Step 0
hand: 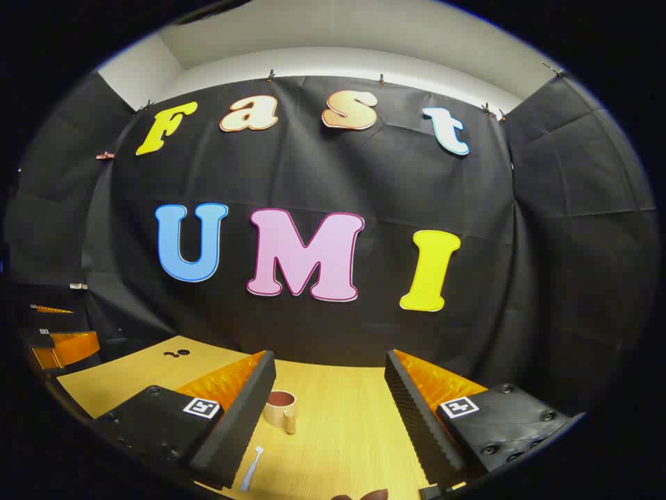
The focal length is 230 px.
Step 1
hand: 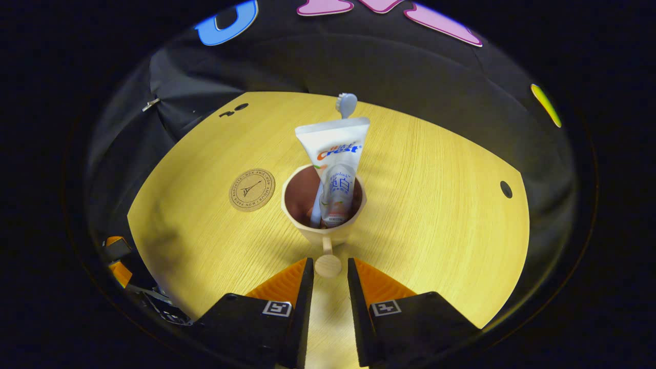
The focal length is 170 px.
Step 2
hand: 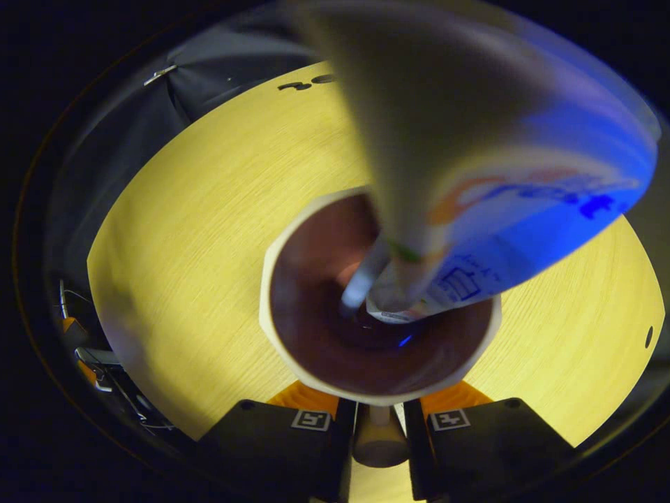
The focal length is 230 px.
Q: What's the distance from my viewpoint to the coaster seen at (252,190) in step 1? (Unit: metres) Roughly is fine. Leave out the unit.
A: 0.26
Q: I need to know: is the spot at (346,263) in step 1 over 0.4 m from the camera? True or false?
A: False
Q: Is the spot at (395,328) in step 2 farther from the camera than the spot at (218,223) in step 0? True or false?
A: False
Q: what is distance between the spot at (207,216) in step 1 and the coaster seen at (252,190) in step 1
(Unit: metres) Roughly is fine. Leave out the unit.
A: 0.11
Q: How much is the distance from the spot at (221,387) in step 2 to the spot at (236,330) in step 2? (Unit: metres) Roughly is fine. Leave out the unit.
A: 0.07
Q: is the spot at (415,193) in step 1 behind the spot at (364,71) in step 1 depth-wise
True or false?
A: False
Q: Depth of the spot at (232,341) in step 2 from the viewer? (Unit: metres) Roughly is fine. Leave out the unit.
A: 0.17
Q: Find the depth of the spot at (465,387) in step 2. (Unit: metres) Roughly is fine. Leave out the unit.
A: 0.07
